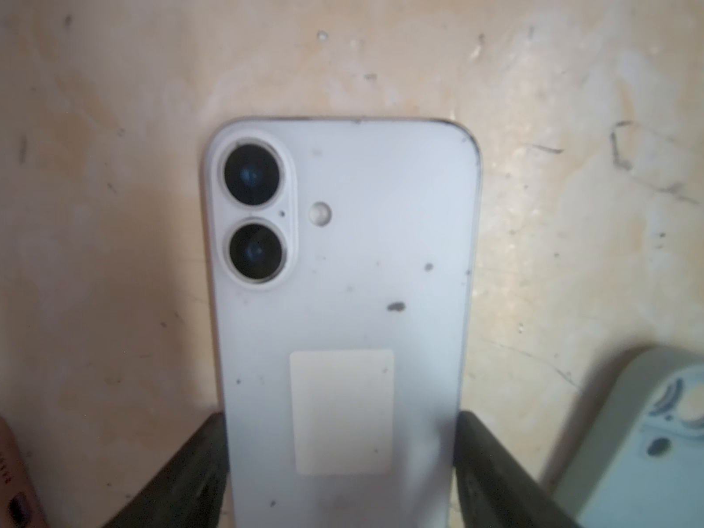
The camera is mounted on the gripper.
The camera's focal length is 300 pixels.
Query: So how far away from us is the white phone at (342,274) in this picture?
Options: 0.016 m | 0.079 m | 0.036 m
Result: 0.079 m
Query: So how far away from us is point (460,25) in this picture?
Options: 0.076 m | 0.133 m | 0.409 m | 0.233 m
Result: 0.076 m
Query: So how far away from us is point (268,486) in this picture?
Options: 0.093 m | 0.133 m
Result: 0.093 m
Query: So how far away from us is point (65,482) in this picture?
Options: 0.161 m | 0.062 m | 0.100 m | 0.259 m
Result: 0.100 m
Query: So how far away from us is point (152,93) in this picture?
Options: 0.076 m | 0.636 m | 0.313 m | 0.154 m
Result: 0.076 m
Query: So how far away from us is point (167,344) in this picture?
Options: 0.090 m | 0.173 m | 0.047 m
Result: 0.090 m
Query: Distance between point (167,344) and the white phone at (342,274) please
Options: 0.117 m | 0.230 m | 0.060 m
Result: 0.060 m
